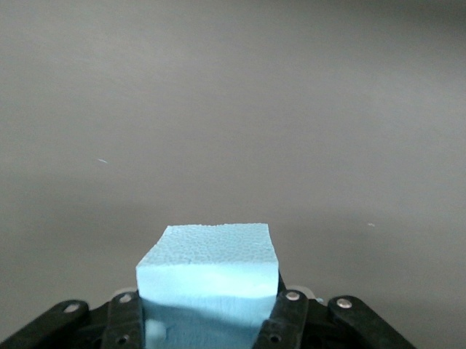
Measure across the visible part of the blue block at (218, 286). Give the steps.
Actual size: about 5.5 cm
Opposite edges: (138, 286), (277, 286)
Size in the image = 277 - 138 = 139 px
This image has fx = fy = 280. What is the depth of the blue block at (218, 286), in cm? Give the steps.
Distance from the camera = focal length * actual size / size in the image = 280 * 5.5 / 139 = 11.1 cm
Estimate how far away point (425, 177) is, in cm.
42.2
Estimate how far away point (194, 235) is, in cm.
14.1
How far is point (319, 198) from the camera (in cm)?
43.3
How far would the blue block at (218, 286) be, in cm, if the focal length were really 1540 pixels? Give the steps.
Distance from the camera = focal length * actual size / size in the image = 1540 * 5.5 / 139 = 60.9 cm
